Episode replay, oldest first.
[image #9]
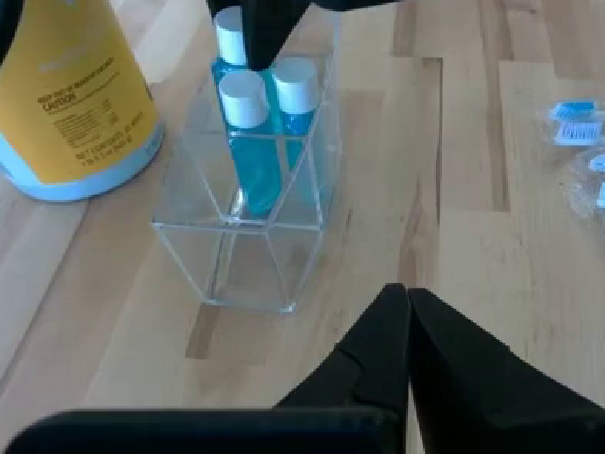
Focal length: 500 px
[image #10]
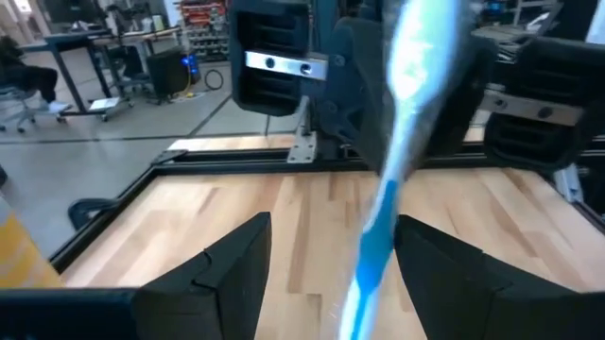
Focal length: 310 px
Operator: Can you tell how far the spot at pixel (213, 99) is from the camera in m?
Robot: Approximately 4.066 m.
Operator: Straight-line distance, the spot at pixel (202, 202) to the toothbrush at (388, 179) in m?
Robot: Approximately 0.494 m.
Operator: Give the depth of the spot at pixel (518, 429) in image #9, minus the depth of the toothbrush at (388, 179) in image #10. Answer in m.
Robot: -0.046 m.
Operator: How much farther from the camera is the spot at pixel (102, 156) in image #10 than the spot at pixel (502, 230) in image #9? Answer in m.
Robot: 2.525 m.
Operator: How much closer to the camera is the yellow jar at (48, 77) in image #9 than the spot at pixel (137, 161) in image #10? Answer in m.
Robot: 2.410 m.
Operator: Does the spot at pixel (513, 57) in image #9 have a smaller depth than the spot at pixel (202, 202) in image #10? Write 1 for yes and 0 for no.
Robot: 1
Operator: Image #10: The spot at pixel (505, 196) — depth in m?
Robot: Approximately 0.483 m.
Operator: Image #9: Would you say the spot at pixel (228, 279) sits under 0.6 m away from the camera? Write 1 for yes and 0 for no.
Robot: 1
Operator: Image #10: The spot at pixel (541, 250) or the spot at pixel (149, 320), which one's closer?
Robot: The spot at pixel (149, 320).
